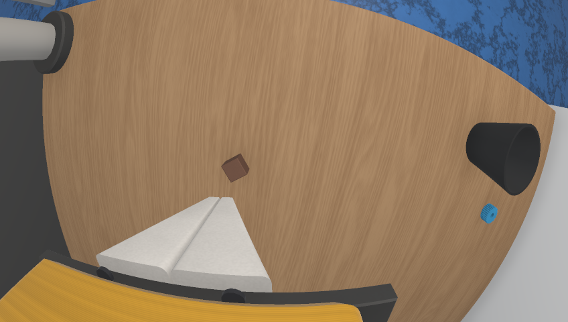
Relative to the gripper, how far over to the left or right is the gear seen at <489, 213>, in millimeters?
331 millimeters to the right, roughly.
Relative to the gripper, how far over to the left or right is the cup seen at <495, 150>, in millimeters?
248 millimeters to the right, roughly.
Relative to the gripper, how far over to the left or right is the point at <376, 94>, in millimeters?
123 millimeters to the right, roughly.
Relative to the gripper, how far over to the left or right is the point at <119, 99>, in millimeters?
160 millimeters to the left, roughly.
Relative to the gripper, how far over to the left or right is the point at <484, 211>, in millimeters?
328 millimeters to the right, roughly.
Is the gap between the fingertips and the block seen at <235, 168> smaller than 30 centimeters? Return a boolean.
true
